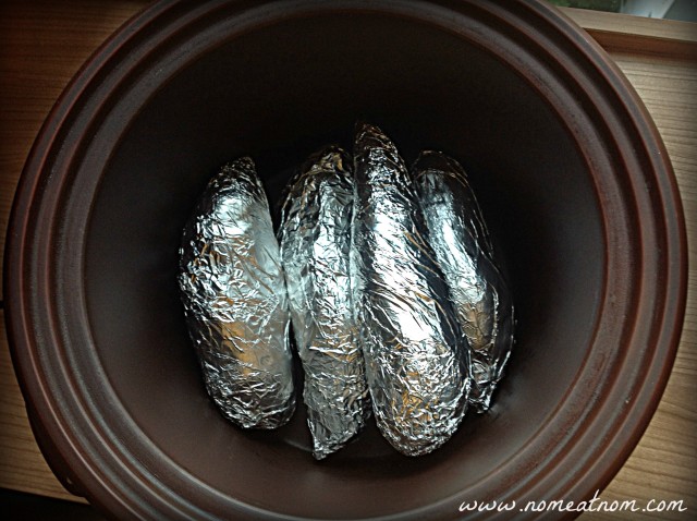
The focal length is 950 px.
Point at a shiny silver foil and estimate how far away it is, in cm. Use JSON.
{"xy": [403, 304], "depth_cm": 52.7}
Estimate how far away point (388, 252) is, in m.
0.536
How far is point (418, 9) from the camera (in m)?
0.505
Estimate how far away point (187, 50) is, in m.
0.506
